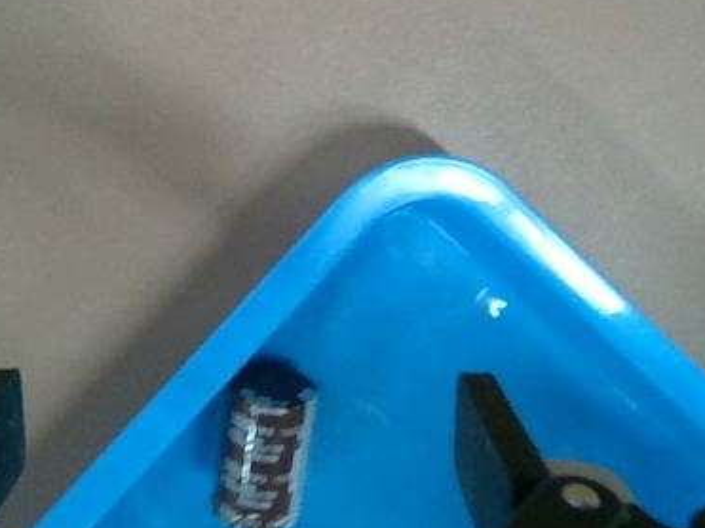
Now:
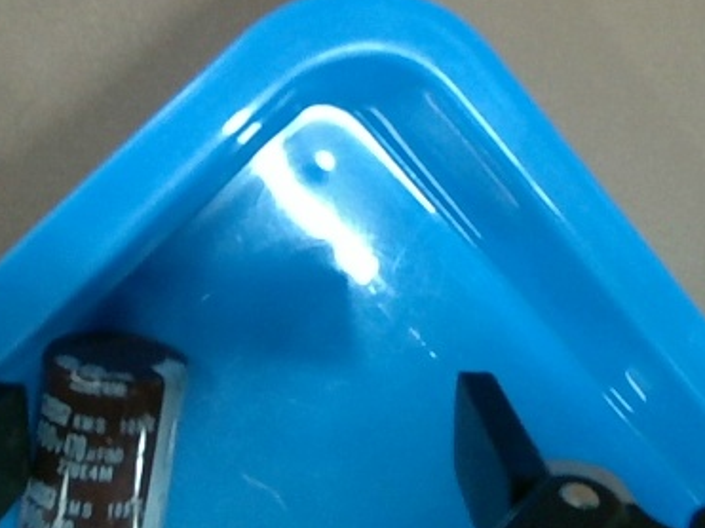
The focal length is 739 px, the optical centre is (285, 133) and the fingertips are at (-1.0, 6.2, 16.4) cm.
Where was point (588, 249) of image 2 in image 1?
[585, 309]
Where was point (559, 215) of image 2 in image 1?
[564, 288]
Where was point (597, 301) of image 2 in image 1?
[596, 336]
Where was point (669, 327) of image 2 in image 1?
[645, 353]
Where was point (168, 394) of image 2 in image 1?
[307, 409]
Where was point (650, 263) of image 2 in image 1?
[630, 313]
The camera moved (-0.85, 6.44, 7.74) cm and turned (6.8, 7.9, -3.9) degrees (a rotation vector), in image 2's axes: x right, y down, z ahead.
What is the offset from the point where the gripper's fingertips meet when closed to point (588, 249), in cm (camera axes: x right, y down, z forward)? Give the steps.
Same point in image 1: (585, 309)
Lens distortion: small
Corrected for the turn = (585, 309) rotated by (-6.8, -7.9, 3.9) degrees = (465, 411)
Shift in y = 411 - 249 = 162 px
Pixels from centre = 411 - 133 = 278 px
Depth = (focal length · move down - pixels from centre · move ahead) / shift = (739 · 6.44 - 278 · 7.74) / 162 = (4759.16 - 2151.72) / 162 = 2607.44 / 162 = 16.1 cm
Right of the camera = (x - centre x) · depth / focal length = (588 - 285) · 16.1 / 739 = 6.6 cm
Down from the camera = (y - centre y) · depth / focal length = (249 - 133) · 16.1 / 739 = 2.5 cm
From the fingertips = (right, down, depth) - fingertips = (6.6, 2.5, 16.1) - (-1.0, 6.2, 16.4) = (7.6, -3.7, -0.3) cm
Between the fingers? no
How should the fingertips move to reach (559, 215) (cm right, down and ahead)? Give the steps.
Same point in image 1: (564, 288)
Lens distortion: small
Corrected for the turn = (564, 288) rotated by (-6.8, -7.9, 3.9) degrees = (446, 389)
Shift in y = 389 - 215 = 174 px
Pixels from centre = 389 - 133 = 256 px
Depth = (focal length · move down - pixels from centre · move ahead) / shift = (739 · 6.44 - 256 · 7.74) / 174 = (4759.16 - 1981.44) / 174 = 2777.72 / 174 = 16.0 cm
Right of the camera = (x - centre x) · depth / focal length = (559 - 285) · 16.0 / 739 = 5.9 cm
Down from the camera = (y - centre y) · depth / focal length = (215 - 133) · 16.0 / 739 = 1.8 cm
From the fingertips = (right, down, depth) - fingertips = (5.9, 1.8, 16.0) - (-1.0, 6.2, 16.4) = (6.9, -4.4, -0.4) cm
Between the fingers? no
